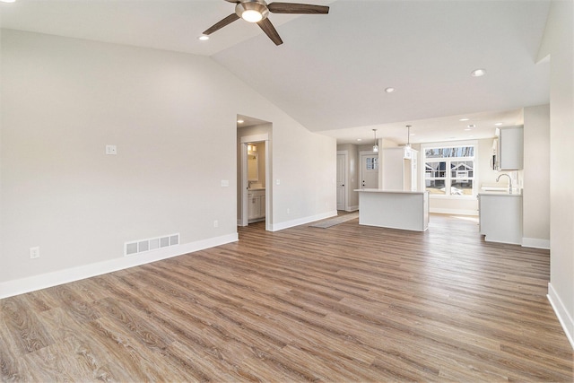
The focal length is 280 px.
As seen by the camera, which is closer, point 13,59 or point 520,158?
point 13,59

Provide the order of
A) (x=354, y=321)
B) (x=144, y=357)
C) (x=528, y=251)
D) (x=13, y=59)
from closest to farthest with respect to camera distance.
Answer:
1. (x=144, y=357)
2. (x=354, y=321)
3. (x=13, y=59)
4. (x=528, y=251)

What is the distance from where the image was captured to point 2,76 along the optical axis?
9.41ft

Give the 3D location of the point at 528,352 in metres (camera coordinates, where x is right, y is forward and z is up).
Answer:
(1.66, 1.90, -1.11)

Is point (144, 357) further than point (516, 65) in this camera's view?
No

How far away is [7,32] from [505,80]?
636cm

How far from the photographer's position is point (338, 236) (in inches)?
229

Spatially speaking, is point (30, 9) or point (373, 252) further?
point (373, 252)

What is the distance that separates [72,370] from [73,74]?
3.23m

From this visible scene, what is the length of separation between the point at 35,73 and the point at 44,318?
2.60 meters

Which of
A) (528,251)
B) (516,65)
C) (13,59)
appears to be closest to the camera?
(13,59)

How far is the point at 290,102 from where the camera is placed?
236 inches

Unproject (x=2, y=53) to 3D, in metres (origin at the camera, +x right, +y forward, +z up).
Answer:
(-2.96, 2.87, 1.43)

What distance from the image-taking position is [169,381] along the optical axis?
1673 mm

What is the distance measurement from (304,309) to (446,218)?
7214 millimetres

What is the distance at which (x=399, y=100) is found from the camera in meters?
5.24

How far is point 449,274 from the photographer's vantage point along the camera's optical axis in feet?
11.4

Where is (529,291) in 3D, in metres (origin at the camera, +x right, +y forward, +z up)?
(2.56, 2.91, -1.06)

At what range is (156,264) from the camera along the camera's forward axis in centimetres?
399

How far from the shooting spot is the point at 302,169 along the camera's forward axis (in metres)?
7.27

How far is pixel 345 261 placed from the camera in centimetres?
406

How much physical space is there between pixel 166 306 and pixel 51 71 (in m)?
2.98

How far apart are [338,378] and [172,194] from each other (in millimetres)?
3586
